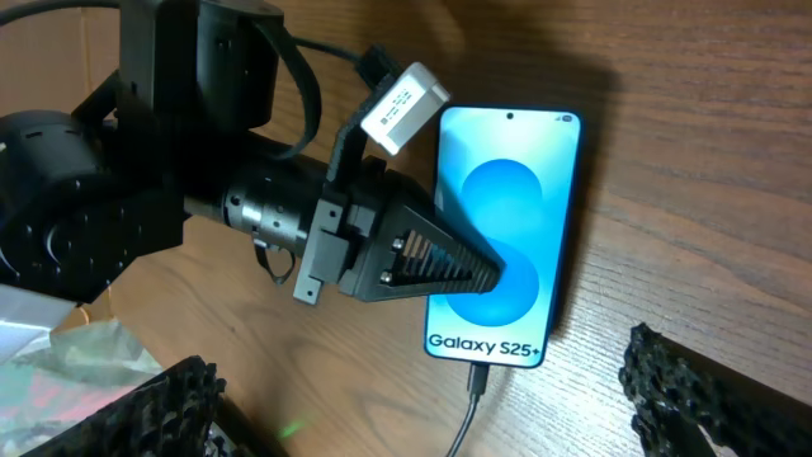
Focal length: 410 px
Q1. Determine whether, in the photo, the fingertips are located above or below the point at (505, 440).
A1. above

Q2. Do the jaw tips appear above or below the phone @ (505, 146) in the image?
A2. below

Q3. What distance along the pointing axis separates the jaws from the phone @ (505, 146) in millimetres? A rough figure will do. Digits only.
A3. 150

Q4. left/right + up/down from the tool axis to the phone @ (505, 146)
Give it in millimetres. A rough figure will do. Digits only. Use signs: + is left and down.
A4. [-55, -18]

